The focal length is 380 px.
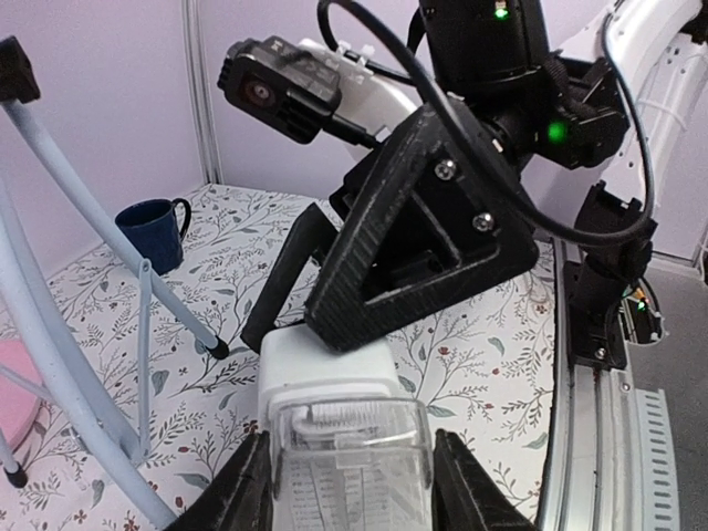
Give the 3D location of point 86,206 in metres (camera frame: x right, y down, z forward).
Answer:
(-0.155, -0.032, 0.183)

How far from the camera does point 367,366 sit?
10.0 centimetres

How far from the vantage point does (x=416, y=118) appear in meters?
0.11

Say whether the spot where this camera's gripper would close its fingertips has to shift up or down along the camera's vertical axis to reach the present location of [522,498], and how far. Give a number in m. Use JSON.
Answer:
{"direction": "down", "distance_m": 0.127}

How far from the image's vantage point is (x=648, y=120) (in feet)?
0.89

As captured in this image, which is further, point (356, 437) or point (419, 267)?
point (419, 267)

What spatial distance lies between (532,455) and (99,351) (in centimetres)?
45.2

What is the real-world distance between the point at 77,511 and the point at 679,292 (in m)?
0.76

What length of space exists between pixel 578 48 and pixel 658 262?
18.35 inches

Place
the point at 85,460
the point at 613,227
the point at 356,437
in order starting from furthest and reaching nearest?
1. the point at 613,227
2. the point at 85,460
3. the point at 356,437

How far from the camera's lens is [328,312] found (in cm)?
10.0

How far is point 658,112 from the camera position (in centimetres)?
26.0

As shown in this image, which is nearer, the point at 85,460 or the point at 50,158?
the point at 50,158

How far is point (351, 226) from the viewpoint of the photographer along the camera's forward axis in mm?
106

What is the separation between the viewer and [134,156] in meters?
0.64

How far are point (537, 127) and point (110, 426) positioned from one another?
1.123ft

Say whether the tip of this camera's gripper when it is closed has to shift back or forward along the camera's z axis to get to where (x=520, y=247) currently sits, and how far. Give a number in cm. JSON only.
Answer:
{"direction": "forward", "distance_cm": 2.3}

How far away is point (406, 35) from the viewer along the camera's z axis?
0.52 metres

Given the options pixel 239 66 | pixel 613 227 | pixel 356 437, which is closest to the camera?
pixel 356 437

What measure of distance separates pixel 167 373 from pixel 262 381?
0.984 ft

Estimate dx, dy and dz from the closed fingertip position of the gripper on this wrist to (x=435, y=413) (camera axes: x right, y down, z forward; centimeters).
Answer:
(7.2, 8.0, 20.8)

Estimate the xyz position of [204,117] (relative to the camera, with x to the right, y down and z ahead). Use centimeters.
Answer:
(-32.7, -31.8, 75.8)

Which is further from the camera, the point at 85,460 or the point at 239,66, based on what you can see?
the point at 85,460

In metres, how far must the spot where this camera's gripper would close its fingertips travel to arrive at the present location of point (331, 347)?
0.03

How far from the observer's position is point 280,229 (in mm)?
594

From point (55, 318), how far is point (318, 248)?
6.09 inches

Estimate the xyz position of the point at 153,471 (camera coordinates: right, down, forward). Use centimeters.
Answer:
(-16.1, 17.3, 24.6)
